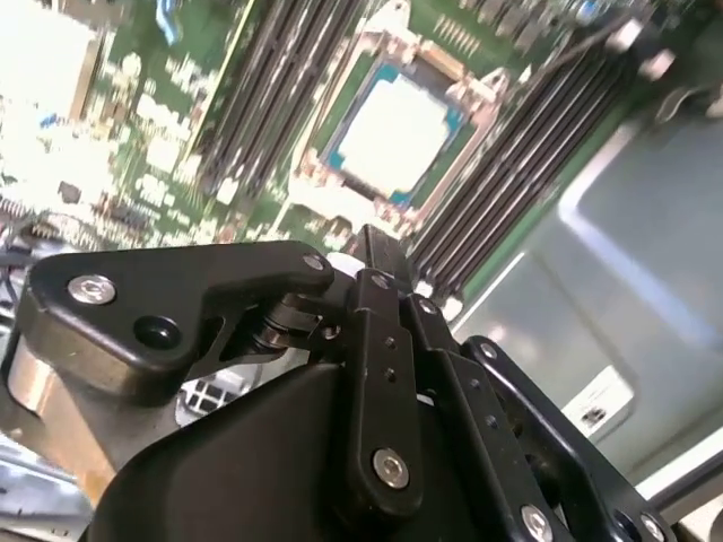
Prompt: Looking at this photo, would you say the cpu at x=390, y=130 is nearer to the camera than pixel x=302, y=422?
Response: No.

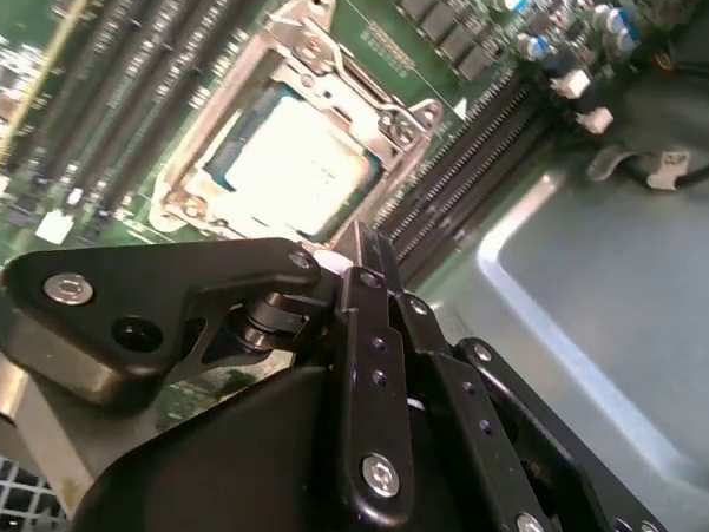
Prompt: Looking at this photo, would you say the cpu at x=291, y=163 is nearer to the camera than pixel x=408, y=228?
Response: Yes.

